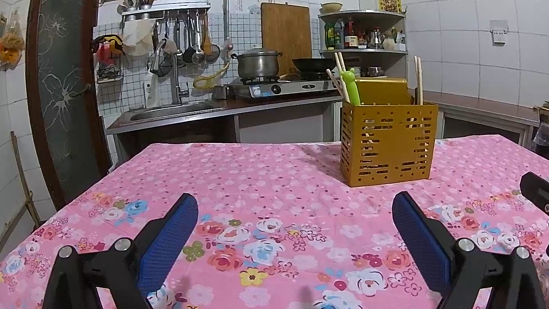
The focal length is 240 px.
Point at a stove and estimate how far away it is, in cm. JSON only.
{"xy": [281, 89], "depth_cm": 125.3}
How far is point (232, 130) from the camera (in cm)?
111.4
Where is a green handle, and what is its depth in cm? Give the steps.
Location: (348, 77)
Endpoints: (346, 70), (357, 105)
Span in the image = √((357 - 346)² + (105 - 70)²) = 37 px
True span ≈ 5.4 cm
Distance from the camera = focal length · true span / span in the image = 240 · 5.4 / 37 = 35.0 cm
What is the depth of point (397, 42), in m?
1.736
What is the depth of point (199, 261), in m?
0.203
